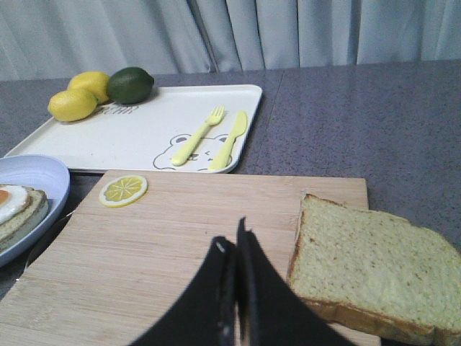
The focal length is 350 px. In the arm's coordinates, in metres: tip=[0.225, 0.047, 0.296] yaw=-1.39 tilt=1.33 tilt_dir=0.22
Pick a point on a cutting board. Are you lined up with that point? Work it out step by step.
Cutting board: at (165, 253)
Going straight down, the gripper lands: below the image
Offset right in the image ≈ -0.097 m
Offset up in the image ≈ 0.162 m
Image right, in the arm's axes = (cos(yaw), sin(yaw)) = (cos(-1.39), sin(-1.39)) = (0.180, -0.984)
Image up, in the arm's axes = (-sin(yaw), cos(yaw)) = (0.984, 0.180)
Move = offset right * image right + offset up * image up = -0.097 * (0.180, -0.984) + 0.162 * (0.984, 0.180) = (0.142, 0.125) m
New position = tip + move = (0.225, 0.047) + (0.142, 0.125) = (0.367, 0.172) m
Length of the move = sqrt(0.142^2 + 0.125^2) = 0.189 m
Lined up (within 0.02 m)? 0.189 >= 0.02, so no
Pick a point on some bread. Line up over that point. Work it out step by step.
Bread: at (374, 270)
Going straight down, the gripper lands: below the image
Offset right in the image ≈ 0.085 m
Offset up in the image ≈ 0.109 m
Image right, in the arm's axes = (cos(yaw), sin(yaw)) = (cos(-1.39), sin(-1.39)) = (0.180, -0.984)
Image up, in the arm's axes = (-sin(yaw), cos(yaw)) = (0.984, 0.180)
Move = offset right * image right + offset up * image up = 0.085 * (0.180, -0.984) + 0.109 * (0.984, 0.180) = (0.123, -0.064) m
New position = tip + move = (0.225, 0.047) + (0.123, -0.064) = (0.348, -0.017) m
Length of the move = sqrt(0.123^2 + (-0.064)^2) = 0.139 m
Lined up before the move (within 0.02 m)? 0.139 >= 0.02, so no
